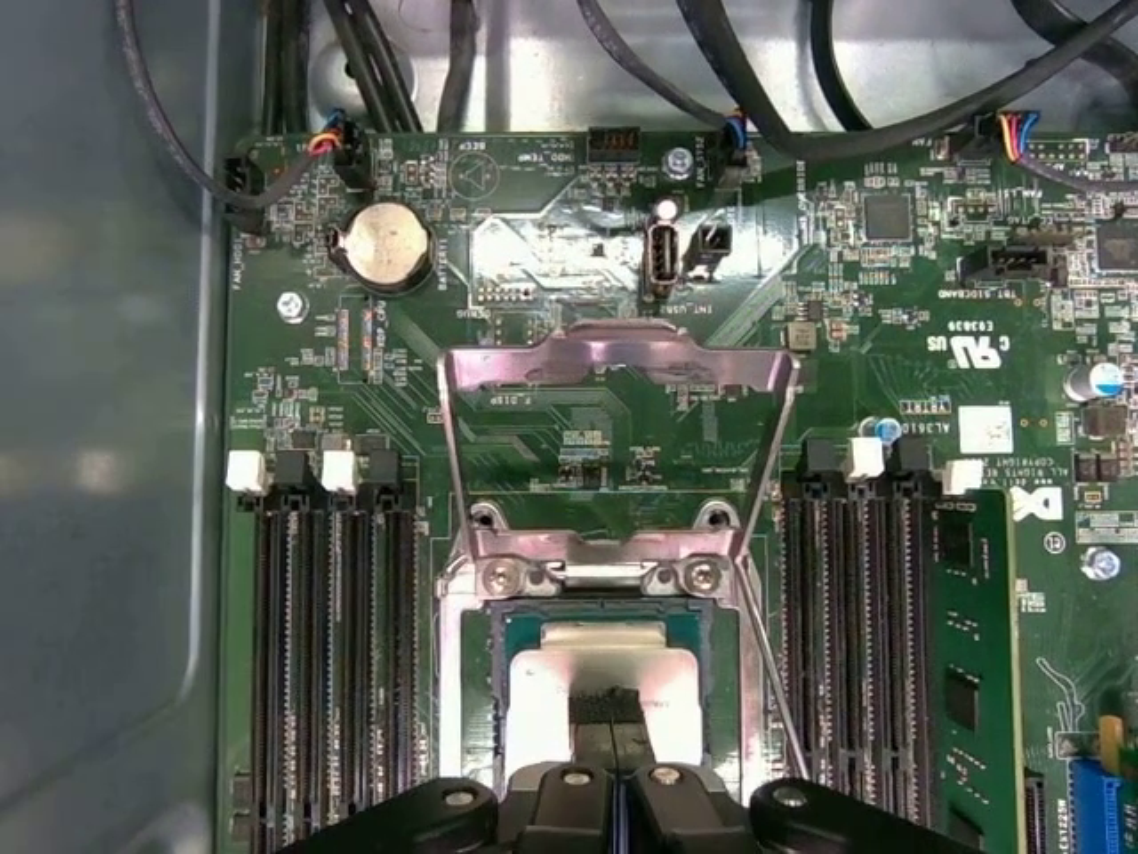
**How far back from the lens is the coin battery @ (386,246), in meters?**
0.167 m

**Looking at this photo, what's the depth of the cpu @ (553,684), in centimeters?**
15.9 cm

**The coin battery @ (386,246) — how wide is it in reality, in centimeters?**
2.3 cm

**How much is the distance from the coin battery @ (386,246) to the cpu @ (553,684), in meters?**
0.108 m

